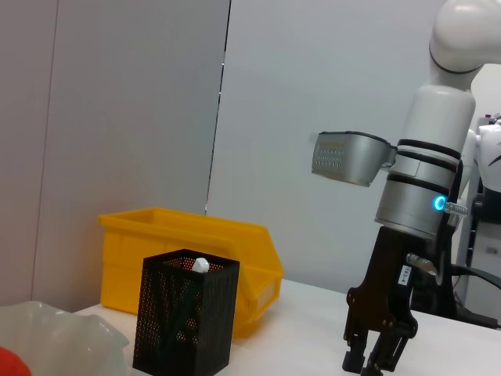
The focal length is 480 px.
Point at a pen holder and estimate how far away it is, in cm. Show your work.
Pixel: (185, 320)
Edge pixels: (138, 309), (233, 319)
Size in the image = sqrt((233 - 138)^2 + (319 - 309)^2) = 96 px
Real size ≈ 9.6 cm
Distance = focal length * real size / size in the image = 480 * 9.6 / 96 = 48.0 cm
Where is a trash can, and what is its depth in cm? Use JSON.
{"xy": [171, 236], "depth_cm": 56.7}
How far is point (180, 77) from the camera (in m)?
0.79
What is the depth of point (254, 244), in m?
0.68
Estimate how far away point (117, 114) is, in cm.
66.5
